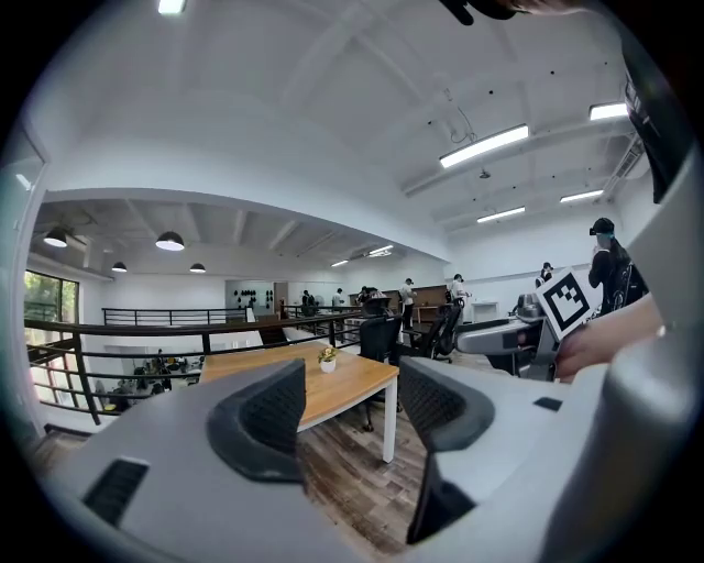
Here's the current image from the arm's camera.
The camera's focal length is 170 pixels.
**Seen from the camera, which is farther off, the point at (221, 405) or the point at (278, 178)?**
point at (278, 178)

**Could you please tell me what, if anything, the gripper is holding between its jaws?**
The gripper isn't holding anything; its jaws are open and empty.

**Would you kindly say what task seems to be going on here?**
No clear manipulation task is under way, though someone seems to be handling a gripper device with a black-and-white square marker on it.

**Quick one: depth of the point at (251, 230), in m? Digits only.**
4.48

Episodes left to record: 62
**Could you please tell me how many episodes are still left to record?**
62 episodes

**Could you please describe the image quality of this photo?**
It is a brightly lit fisheye view with strong curved distortion, dark corners and some softness in the distance.

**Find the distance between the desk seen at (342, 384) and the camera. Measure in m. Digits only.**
0.73

